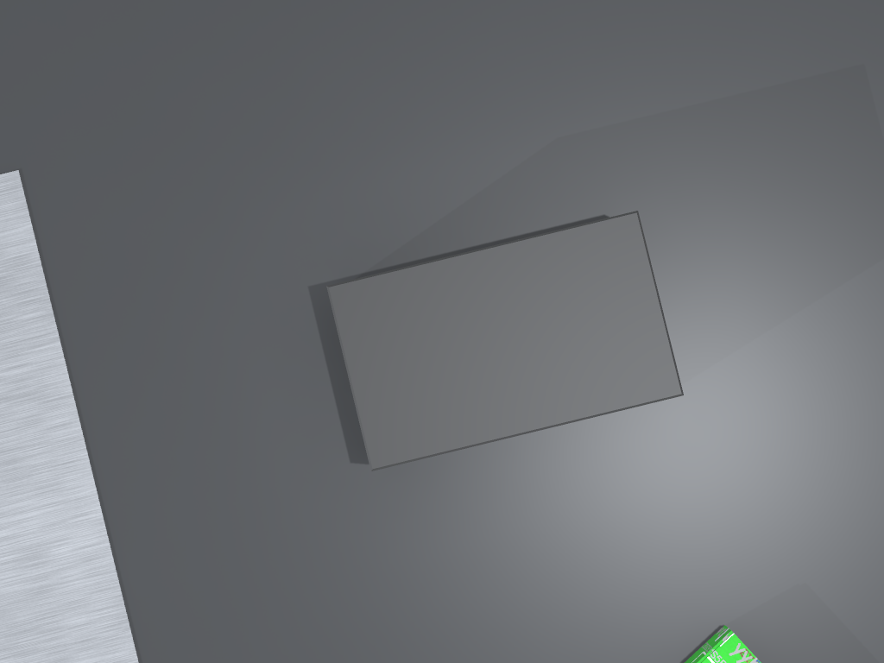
[request] Guess the length of the box. Report lengths in centimetres. Format: JSON
[reply] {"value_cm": 11.8}
[request] Planning a pinch grasp: is the box narrower than the 3.6 centimeters finger gap? Format: JSON
[reply] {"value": false}
[request] At what distance from the camera does the box appear? Report lengths in centimetres. Format: JSON
[reply] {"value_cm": 56.0}
